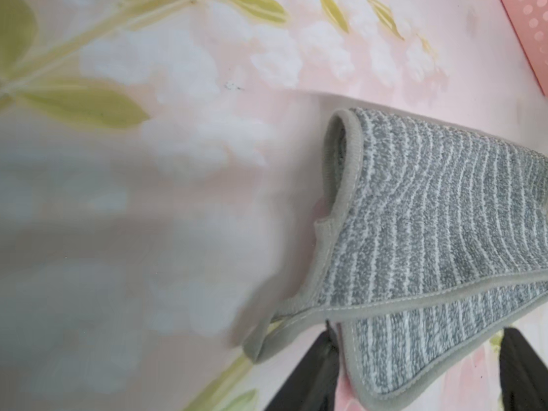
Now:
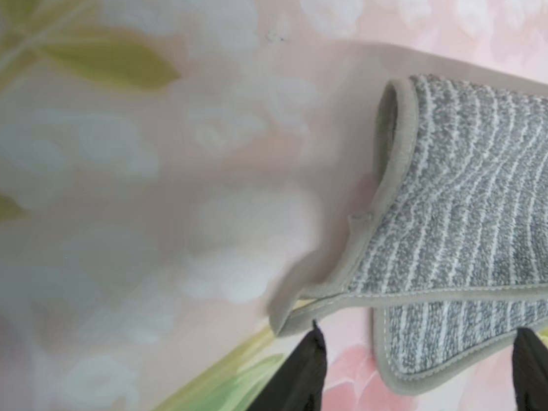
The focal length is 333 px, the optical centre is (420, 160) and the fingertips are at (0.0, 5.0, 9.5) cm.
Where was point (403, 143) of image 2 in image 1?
[353, 152]
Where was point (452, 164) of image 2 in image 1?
[393, 172]
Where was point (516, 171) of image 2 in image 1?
[442, 187]
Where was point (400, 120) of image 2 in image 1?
[348, 136]
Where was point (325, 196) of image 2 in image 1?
[283, 221]
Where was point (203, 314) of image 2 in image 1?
[172, 350]
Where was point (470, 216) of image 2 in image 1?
[413, 228]
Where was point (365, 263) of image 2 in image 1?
[331, 273]
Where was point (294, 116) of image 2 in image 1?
[252, 151]
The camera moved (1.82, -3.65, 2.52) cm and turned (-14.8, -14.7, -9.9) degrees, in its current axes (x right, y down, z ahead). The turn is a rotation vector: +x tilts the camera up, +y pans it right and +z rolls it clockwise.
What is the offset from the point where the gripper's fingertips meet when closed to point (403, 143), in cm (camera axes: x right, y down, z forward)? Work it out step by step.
Same point in image 1: (353, 152)
Lens distortion: small
With the camera's turn undone = (353, 152) rotated by (14.8, 14.7, 9.9) degrees = (448, 60)
Disparity in y = 60 - 143 = -83 px
Pixels from centre = 60 - 160 = -100 px
Depth = (focal length * move down - pixels from centre * move ahead) / disparity = (333 * (-3.65) - (-100) * 2.52) / (-83) = (-1215.45 - (-252)) / (-83) = -963.45 / (-83) = 11.6 cm
Right of the camera = (x - centre x) * depth / focal length = (403 - 420) * 11.6 / 333 = -0.6 cm
Down from the camera = (y - centre y) * depth / focal length = (143 - 160) * 11.6 / 333 = -0.6 cm
Offset = (right, down, depth) - fingertips = (-0.6, -0.6, 11.6) - (0.0, 5.0, 9.5) = (-0.6, -5.6, 2.1) cm
Between the fingers? no
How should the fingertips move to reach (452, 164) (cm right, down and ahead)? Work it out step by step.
Same point in image 1: (393, 172)
Lens distortion: small
With the camera's turn undone = (393, 172) rotated by (14.8, 14.7, 9.9) degrees = (486, 87)
Disparity in y = 87 - 164 = -77 px
Pixels from centre = 87 - 160 = -73 px
Depth = (focal length * move down - pixels from centre * move ahead) / disparity = (333 * (-3.65) - (-73) * 2.52) / (-77) = (-1215.45 - (-183.96)) / (-77) = -1031.49 / (-77) = 13.4 cm
Right of the camera = (x - centre x) * depth / focal length = (452 - 420) * 13.4 / 333 = 1.3 cm
Down from the camera = (y - centre y) * depth / focal length = (164 - 160) * 13.4 / 333 = 0.2 cm
Offset = (right, down, depth) - fingertips = (1.3, 0.2, 13.4) - (0.0, 5.0, 9.5) = (1.3, -4.8, 3.9) cm
Between the fingers? no
